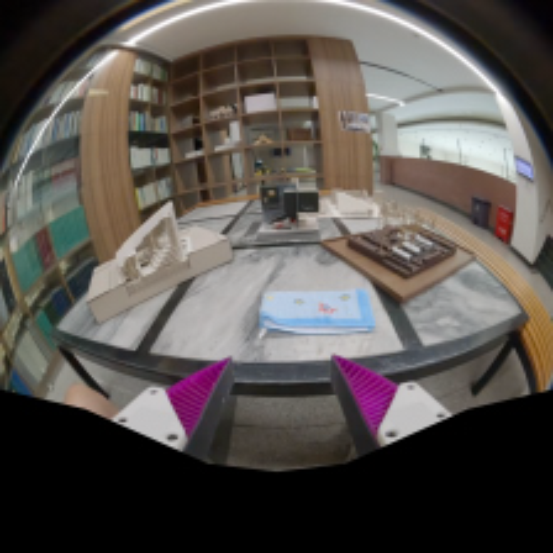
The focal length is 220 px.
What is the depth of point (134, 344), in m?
0.42
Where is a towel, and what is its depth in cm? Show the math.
Position in the image: (319, 312)
Edges: (260, 311), (371, 311)
Span in the image = 371 - 260 = 111 px
Real span ≈ 25.0 cm
Distance = focal length × real span / span in the image = 220 × 25.0 / 111 = 49.5 cm
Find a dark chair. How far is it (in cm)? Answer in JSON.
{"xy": [290, 198], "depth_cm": 91.2}
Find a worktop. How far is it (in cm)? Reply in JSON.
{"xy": [211, 309], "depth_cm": 53.3}
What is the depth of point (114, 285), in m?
0.52
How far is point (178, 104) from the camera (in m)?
2.15
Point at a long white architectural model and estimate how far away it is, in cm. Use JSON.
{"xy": [154, 255], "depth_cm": 65.6}
